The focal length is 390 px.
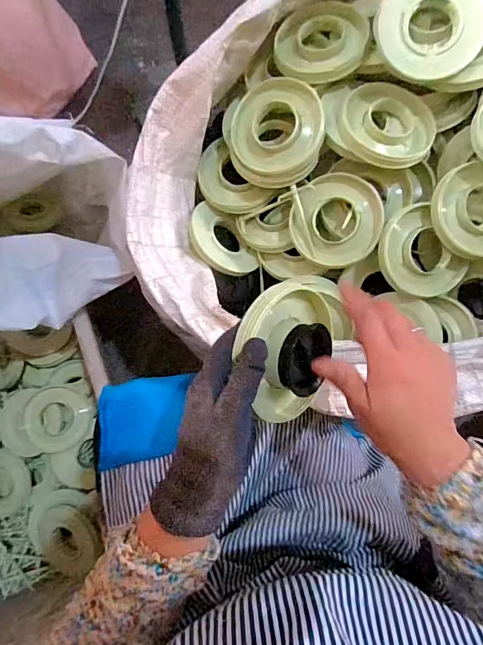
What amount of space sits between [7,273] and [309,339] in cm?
61.3

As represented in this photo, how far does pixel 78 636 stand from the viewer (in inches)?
11.32

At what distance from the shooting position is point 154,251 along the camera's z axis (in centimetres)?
55.0

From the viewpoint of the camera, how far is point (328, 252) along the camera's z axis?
0.581m

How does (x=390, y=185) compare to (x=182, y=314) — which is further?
(x=390, y=185)

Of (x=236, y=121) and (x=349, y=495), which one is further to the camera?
(x=236, y=121)

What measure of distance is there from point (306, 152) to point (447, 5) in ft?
0.779

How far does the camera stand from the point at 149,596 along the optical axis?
0.283m

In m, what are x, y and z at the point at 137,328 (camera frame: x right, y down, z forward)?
(-0.243, 0.014, 0.922)

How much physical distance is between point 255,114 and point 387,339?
41.6 cm

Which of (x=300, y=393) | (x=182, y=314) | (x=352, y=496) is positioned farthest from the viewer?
(x=182, y=314)

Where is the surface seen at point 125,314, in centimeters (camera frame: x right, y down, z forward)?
(-26.9, -1.8, 90.9)

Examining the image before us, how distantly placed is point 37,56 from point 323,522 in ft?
4.083

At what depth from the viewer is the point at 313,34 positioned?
58.0 cm

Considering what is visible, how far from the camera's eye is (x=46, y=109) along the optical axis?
3.878 feet

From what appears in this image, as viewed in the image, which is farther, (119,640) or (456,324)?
(456,324)

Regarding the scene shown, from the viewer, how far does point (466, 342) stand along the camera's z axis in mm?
532

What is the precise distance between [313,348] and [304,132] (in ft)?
1.140

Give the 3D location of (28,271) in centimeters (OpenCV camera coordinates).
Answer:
(-39.2, -9.5, 72.8)

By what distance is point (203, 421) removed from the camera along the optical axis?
29.1cm

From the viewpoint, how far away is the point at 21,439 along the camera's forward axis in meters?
0.798

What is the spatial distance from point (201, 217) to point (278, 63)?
0.244 m

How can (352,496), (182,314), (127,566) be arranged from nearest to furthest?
(127,566)
(352,496)
(182,314)
